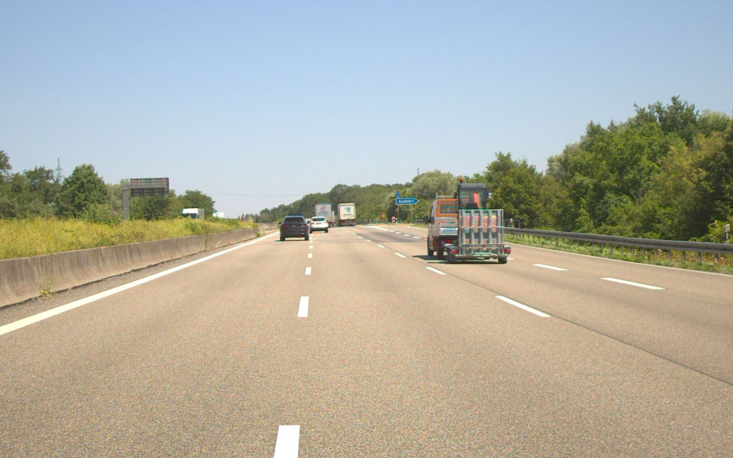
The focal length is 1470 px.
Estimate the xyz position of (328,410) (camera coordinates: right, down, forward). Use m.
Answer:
(-0.30, 1.43, 11.71)

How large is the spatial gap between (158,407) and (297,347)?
5.55 metres

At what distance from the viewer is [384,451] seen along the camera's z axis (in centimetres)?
969

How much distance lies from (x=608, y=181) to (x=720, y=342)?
6144cm

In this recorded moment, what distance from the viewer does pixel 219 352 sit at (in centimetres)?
1675

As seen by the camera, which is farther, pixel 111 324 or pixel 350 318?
pixel 350 318

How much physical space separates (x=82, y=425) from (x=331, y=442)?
2037mm

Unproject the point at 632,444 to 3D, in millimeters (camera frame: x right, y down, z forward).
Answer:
(1806, 1451, 9995)

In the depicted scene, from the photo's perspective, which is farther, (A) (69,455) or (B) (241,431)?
(B) (241,431)

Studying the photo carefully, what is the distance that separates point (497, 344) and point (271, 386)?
529 centimetres

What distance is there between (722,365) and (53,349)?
24.7 ft

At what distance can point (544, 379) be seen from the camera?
14154mm

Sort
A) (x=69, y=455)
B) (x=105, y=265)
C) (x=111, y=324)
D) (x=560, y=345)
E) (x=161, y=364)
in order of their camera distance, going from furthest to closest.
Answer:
(x=105, y=265) > (x=111, y=324) > (x=560, y=345) > (x=161, y=364) > (x=69, y=455)

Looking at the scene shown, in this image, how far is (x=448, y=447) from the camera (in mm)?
9867

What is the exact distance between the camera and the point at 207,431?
34.7 ft

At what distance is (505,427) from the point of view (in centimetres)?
1087

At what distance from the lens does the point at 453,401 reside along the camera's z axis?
40.3 ft

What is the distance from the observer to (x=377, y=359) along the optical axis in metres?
16.0

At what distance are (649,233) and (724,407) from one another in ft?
175

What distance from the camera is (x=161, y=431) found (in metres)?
10.6

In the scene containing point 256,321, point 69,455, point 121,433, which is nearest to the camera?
point 69,455

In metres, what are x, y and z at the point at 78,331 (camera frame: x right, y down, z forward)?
(-3.82, 1.35, 19.54)

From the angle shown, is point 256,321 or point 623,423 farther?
point 256,321
